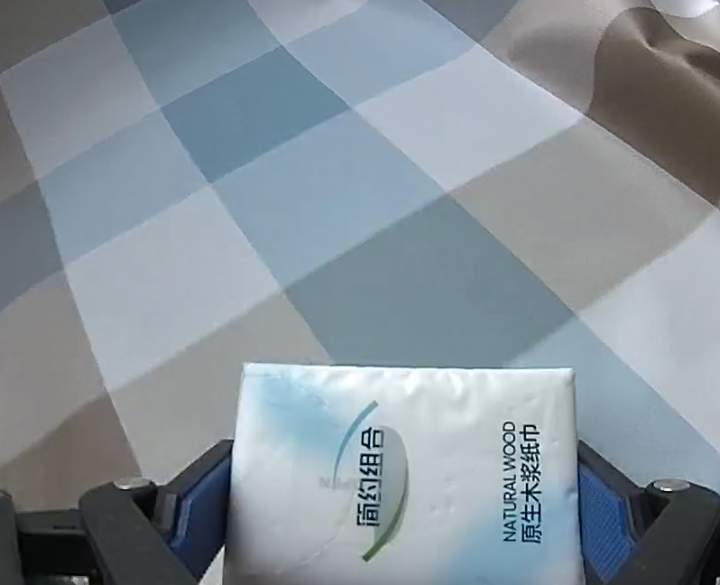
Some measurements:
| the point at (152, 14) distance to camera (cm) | 29 |
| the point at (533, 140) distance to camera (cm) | 22 |
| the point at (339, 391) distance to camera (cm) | 13 |
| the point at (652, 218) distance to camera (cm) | 19 |
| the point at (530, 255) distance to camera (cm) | 20 |
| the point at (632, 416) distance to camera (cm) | 16 |
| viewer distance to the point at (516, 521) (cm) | 12 |
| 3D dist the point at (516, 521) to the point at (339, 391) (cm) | 4 |
